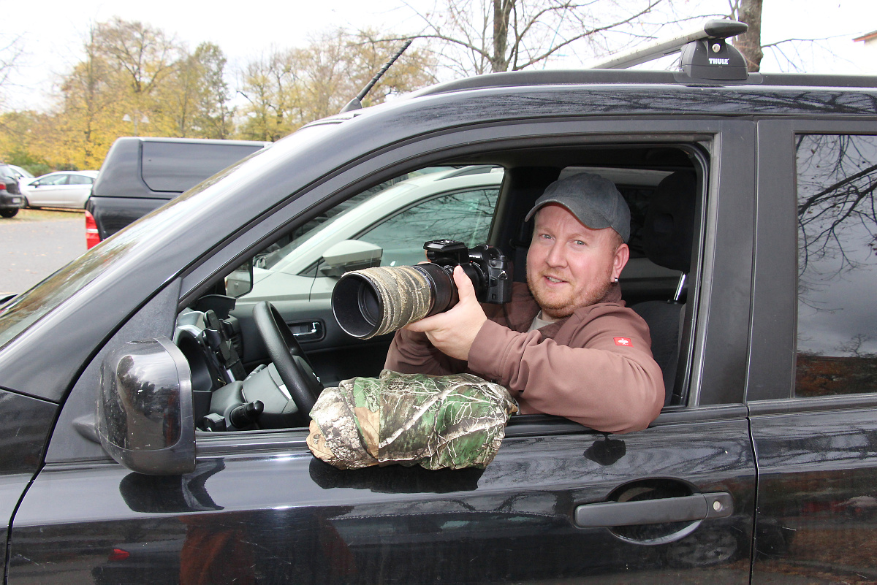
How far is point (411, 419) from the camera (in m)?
1.04
